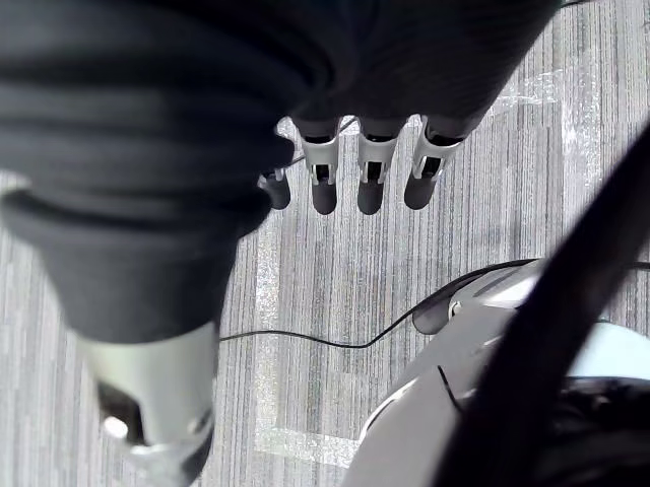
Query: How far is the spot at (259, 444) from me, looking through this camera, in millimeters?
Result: 633
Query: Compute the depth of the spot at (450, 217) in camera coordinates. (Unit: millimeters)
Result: 560
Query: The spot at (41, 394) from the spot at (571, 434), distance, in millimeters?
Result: 1096
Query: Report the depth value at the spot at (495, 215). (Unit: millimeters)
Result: 543
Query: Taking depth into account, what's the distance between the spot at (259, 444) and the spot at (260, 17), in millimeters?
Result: 735
